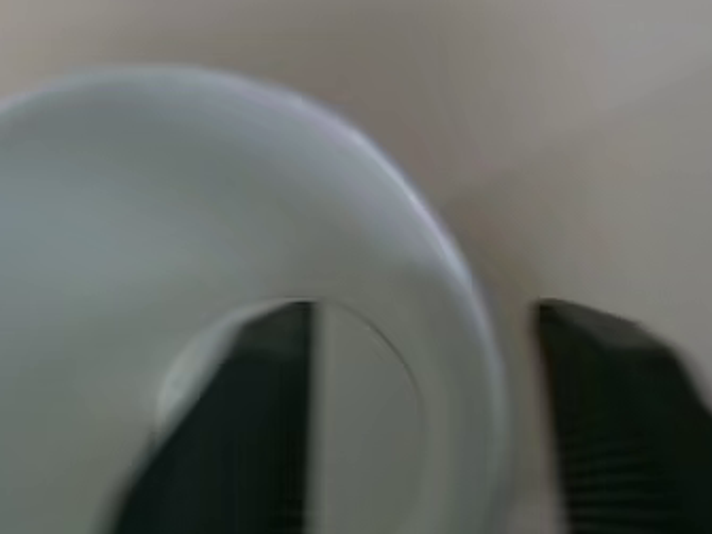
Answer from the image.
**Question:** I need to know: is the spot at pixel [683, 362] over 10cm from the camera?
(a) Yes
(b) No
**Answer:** b

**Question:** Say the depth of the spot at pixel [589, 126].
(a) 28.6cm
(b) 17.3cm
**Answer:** b

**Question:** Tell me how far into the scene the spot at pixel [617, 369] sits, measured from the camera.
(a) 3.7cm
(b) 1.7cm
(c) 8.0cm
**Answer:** c

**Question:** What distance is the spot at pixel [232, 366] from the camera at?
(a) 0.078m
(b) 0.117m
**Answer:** a

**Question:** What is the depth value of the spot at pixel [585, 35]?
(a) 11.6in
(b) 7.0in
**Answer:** b

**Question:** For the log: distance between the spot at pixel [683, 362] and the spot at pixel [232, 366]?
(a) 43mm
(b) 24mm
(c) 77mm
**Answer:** a

